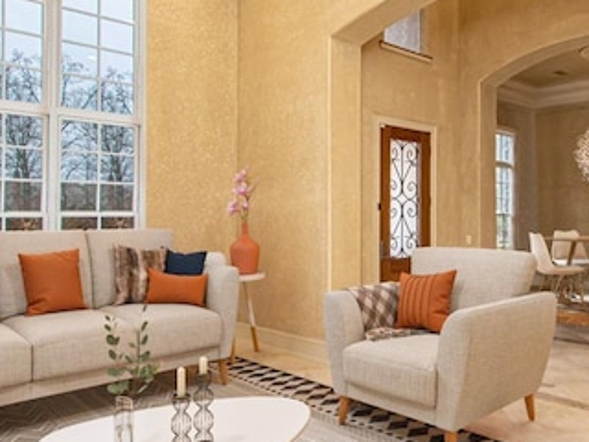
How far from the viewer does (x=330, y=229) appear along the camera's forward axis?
4.71 meters

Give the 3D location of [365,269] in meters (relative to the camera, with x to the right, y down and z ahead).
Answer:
(0.69, 0.45, 5.51)

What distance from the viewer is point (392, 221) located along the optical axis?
5809 mm

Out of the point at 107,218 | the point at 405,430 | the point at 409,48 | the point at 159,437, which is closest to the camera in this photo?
the point at 159,437

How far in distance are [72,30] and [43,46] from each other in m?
0.28

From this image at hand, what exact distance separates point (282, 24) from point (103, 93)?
1.62 m

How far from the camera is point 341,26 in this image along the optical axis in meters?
4.48

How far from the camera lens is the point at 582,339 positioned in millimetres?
5286

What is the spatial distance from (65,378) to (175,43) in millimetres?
2989

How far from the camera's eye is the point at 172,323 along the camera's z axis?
12.5 feet

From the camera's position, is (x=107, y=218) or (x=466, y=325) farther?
(x=107, y=218)

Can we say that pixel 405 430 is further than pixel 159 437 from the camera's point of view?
Yes

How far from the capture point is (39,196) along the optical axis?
4560 millimetres

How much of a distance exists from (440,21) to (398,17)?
79.6 inches

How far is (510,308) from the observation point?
2.79 metres

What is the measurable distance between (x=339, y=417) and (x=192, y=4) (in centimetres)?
381

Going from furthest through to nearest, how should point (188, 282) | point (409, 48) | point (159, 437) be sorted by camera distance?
point (409, 48), point (188, 282), point (159, 437)

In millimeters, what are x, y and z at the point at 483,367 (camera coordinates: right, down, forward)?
(897, 685, 2724)

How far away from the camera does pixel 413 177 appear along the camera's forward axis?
601cm

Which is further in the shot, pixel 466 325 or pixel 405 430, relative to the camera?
pixel 405 430

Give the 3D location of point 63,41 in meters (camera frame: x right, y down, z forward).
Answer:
(-1.79, -1.42, 4.61)

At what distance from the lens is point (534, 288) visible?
8.52m

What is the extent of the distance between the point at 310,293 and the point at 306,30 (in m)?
2.22
